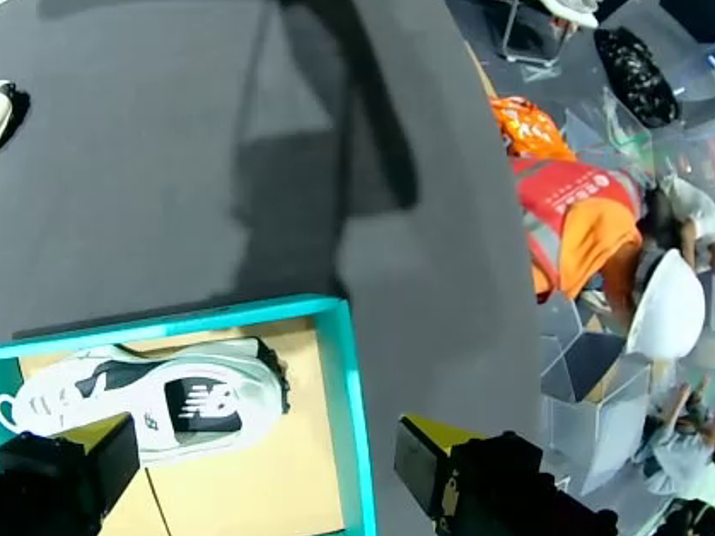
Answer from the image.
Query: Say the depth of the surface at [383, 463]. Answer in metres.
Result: approximately 0.373 metres
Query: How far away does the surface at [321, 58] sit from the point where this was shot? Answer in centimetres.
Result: approximately 38.2 centimetres
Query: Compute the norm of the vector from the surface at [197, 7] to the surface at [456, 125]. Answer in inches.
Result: approximately 14.4 inches
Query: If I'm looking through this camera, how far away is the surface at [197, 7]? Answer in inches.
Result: approximately 13.8 inches
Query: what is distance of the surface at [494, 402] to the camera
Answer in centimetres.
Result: approximately 41.0 centimetres
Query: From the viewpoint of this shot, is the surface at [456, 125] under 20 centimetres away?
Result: no
